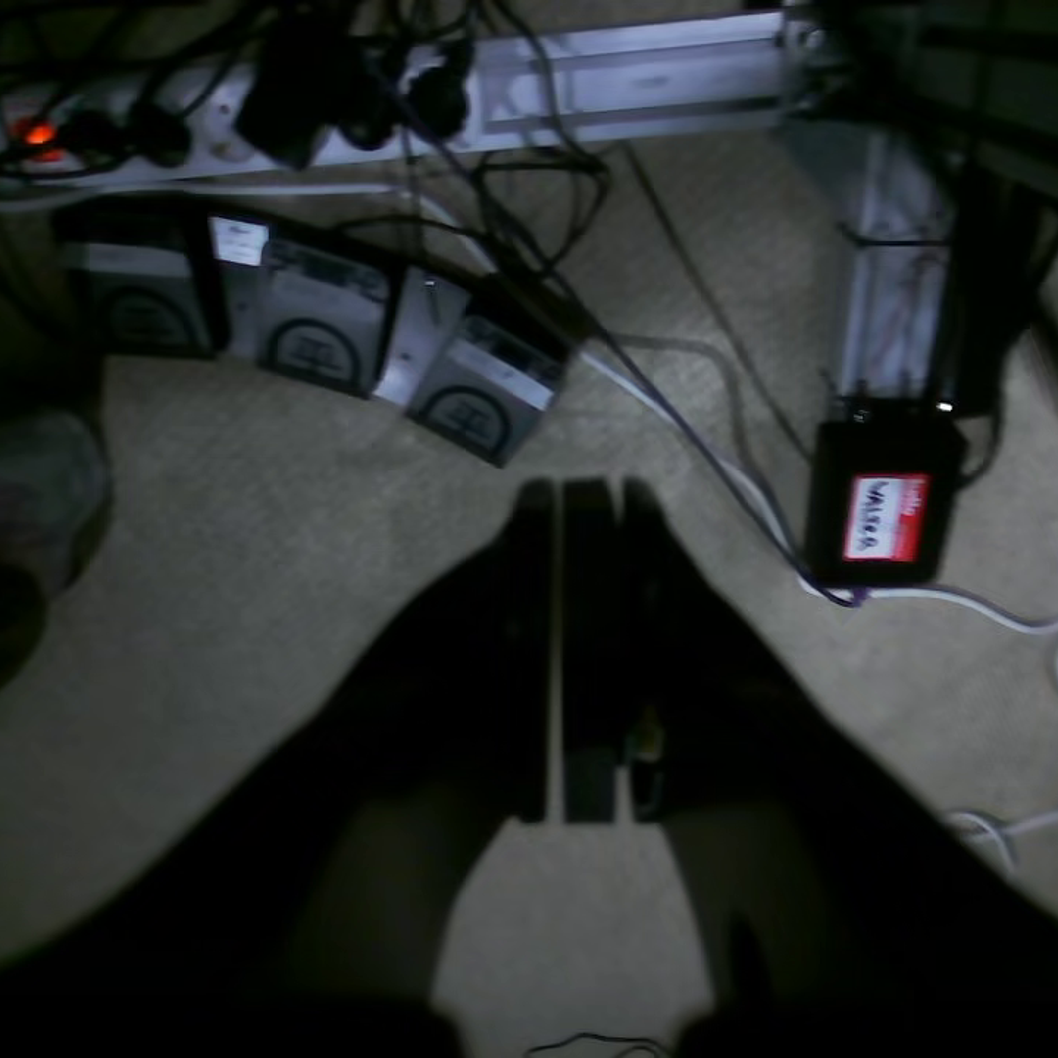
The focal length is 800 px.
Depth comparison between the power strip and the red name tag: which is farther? Probably the red name tag.
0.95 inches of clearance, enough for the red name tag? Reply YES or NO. NO
